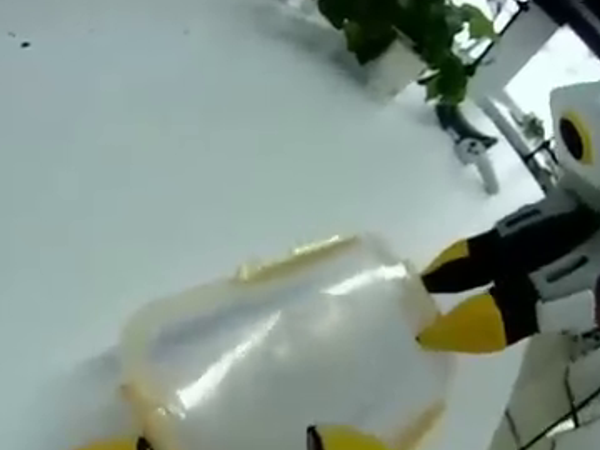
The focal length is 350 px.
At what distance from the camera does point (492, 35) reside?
21.74 inches

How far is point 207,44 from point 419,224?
0.352 metres

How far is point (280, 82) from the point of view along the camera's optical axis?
1.451ft

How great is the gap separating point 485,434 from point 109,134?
455 mm

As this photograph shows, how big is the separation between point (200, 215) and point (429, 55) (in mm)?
539

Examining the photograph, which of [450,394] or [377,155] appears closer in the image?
[450,394]

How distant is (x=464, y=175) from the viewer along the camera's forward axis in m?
0.665

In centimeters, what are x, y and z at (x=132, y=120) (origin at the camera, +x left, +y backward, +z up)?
(13.5, -26.4, 9.1)

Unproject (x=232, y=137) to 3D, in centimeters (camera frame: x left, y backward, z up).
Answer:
(6.0, -31.8, 8.2)

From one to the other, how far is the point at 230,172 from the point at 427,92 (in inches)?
21.50

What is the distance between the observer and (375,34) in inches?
21.83

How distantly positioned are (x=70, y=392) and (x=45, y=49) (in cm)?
33.6

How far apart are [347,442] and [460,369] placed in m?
0.281

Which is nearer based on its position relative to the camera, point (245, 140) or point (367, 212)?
point (245, 140)

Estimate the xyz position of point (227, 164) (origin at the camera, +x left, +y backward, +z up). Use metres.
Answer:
(0.060, -0.292, 0.052)

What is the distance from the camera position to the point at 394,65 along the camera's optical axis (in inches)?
22.59

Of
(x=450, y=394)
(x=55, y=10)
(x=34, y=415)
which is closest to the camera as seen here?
(x=34, y=415)

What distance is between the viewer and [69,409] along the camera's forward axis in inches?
5.05

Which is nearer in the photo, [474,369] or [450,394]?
[450,394]

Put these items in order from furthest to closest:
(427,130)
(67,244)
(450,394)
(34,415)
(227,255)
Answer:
(427,130)
(450,394)
(227,255)
(67,244)
(34,415)

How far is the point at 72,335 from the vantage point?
0.494 ft

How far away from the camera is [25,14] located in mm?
284

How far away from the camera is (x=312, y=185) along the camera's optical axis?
33.8 centimetres
